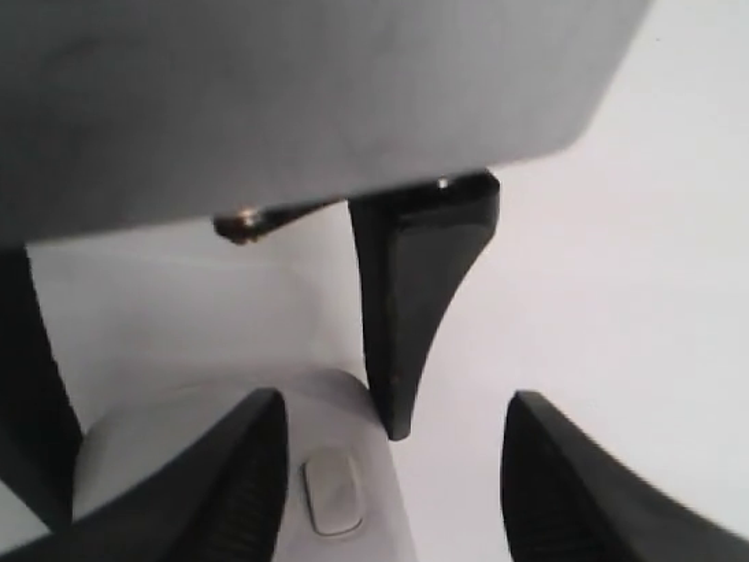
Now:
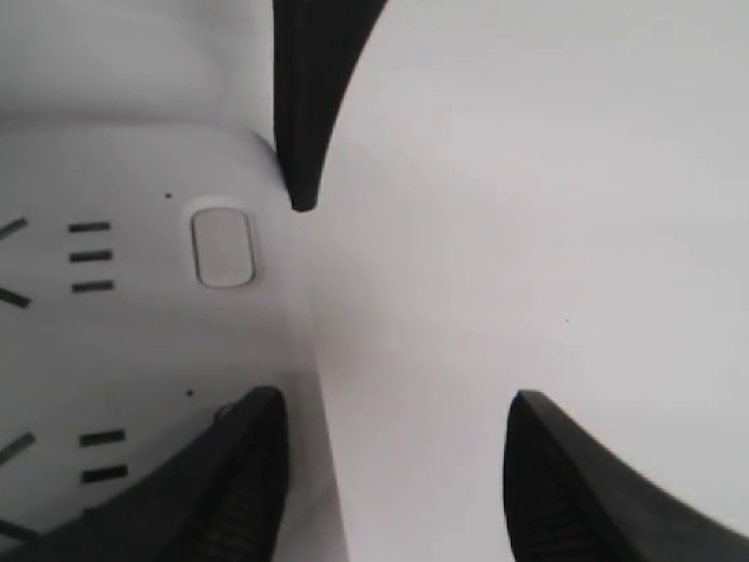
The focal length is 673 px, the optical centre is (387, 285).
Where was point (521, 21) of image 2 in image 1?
[572, 215]
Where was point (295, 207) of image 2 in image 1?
[391, 438]
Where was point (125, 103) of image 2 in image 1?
[229, 345]
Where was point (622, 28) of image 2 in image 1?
[670, 208]
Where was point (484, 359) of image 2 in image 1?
hidden
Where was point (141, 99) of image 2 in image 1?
[243, 339]
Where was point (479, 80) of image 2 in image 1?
[542, 276]
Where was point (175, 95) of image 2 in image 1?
[272, 330]
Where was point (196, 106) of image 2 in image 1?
[290, 338]
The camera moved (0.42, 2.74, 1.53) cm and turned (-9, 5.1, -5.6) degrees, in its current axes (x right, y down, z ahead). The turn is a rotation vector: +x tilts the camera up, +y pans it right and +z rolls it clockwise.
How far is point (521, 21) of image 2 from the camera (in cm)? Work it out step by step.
Same point in image 1: (572, 215)
Lens distortion: small
Corrected for the turn = (572, 215) rotated by (9, -5.1, 5.6) degrees = (524, 124)
Disparity in y = 124 − 21 = 103 px
Pixels from centre = 124 − 285 = -161 px
Depth = (focal length × move down − pixels from centre × move ahead) / disparity = (673 × 2.74 − (-161) × 1.53) / 103 = (1844.02 − (-246.33)) / 103 = 2090.35 / 103 = 20.3 cm
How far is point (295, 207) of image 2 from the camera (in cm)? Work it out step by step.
Same point in image 1: (391, 438)
Lens distortion: small
Corrected for the turn = (391, 438) rotated by (9, -5.1, 5.6) degrees = (322, 327)
Disparity in y = 327 − 207 = 120 px
Pixels from centre = 327 − 285 = 42 px
Depth = (focal length × move down − pixels from centre × move ahead) / disparity = (673 × 2.74 − 42 × 1.53) / 120 = (1844.02 − 64.26) / 120 = 1779.76 / 120 = 14.8 cm
